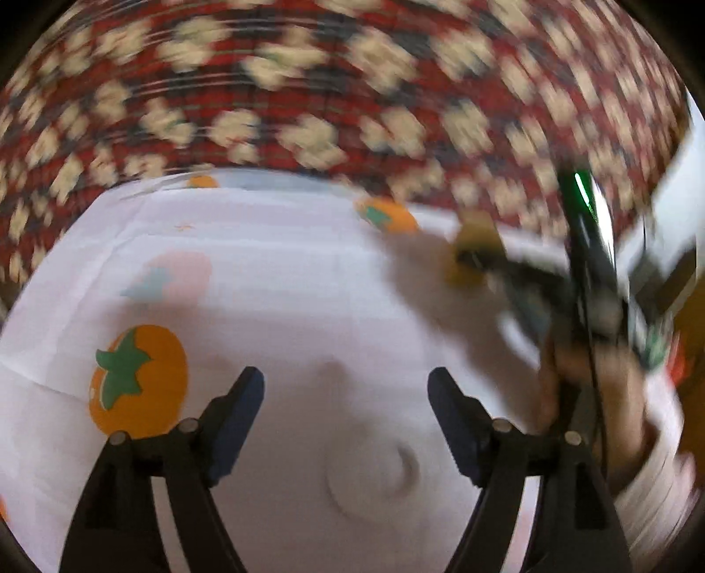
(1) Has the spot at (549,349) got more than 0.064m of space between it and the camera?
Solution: Yes.
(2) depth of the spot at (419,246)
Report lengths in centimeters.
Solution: 30.1cm.
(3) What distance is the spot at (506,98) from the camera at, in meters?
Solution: 0.234m.
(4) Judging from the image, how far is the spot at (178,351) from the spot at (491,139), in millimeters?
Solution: 436mm.
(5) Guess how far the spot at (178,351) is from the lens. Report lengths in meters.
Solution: 0.154m.
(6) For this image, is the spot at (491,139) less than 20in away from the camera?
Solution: Yes.
